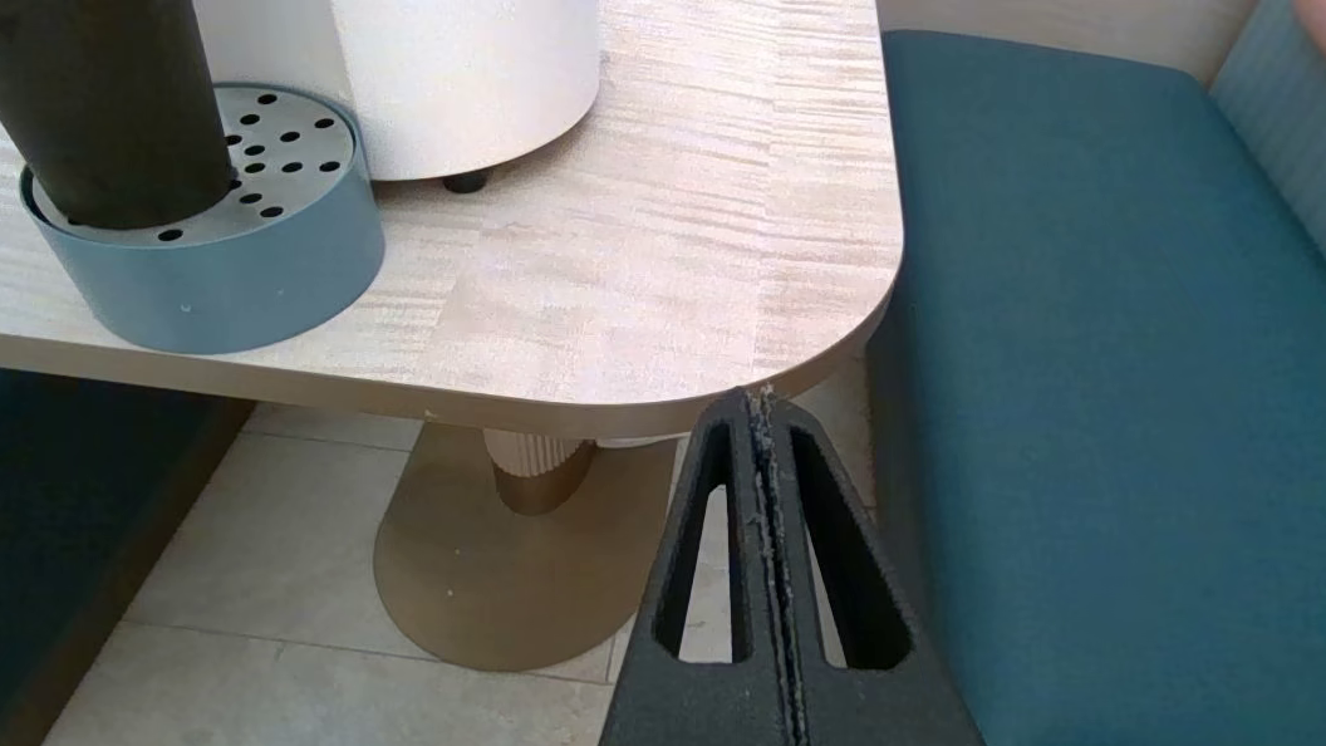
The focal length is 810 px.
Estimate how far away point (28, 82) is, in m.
0.236
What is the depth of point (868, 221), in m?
0.362
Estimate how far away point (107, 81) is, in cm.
24.3
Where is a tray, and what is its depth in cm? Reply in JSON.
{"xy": [236, 269], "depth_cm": 28.1}
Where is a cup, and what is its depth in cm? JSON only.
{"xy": [86, 112], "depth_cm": 24.5}
